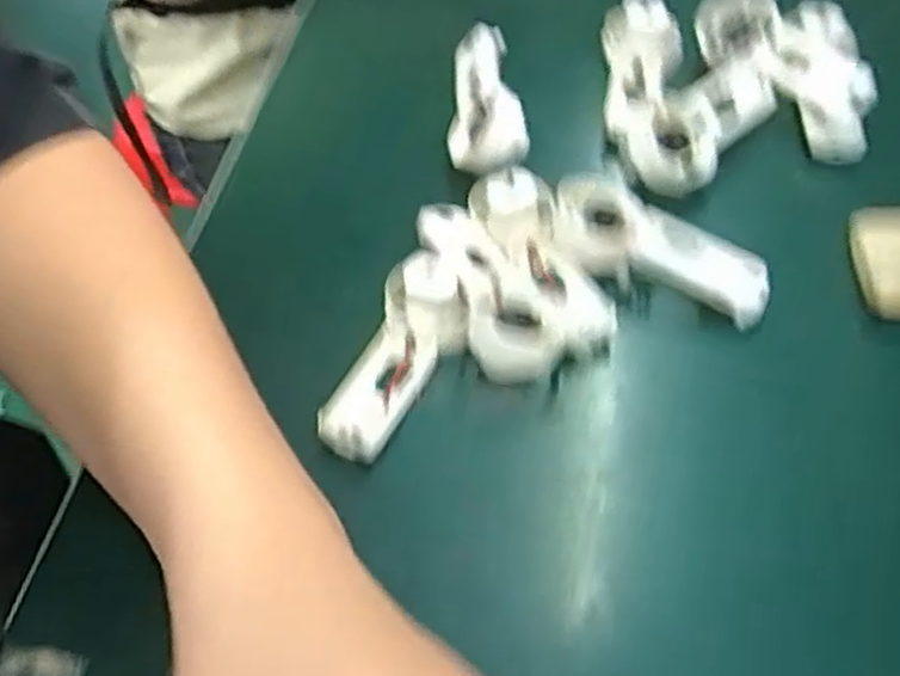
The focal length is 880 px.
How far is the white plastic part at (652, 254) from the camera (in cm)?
37.6
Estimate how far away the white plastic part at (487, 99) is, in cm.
43.4
